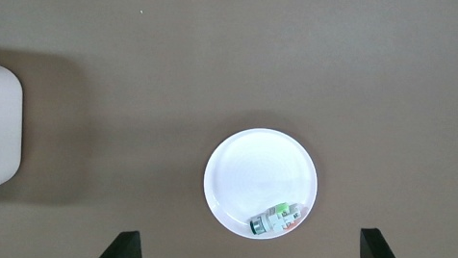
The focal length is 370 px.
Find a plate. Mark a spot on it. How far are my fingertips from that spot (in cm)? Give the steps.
Where the fingertips would meet: pixel (250, 237), depth ≈ 16.4 cm
Plate: pixel (259, 169), depth ≈ 61.8 cm
Ahead = object depth - fingertip depth = 61.8 - 16.4 = 45.4 cm
Right of the fingertips ≈ -1.6 cm
Down from the fingertips ≈ 5.3 cm
Total distance = √(ahead² + right² + down²) = √(45.4² + (-1.6)² + 5.3²) = 45.7 cm
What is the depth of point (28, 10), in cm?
60.1
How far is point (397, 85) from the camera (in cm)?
60.7
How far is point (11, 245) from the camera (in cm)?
63.3
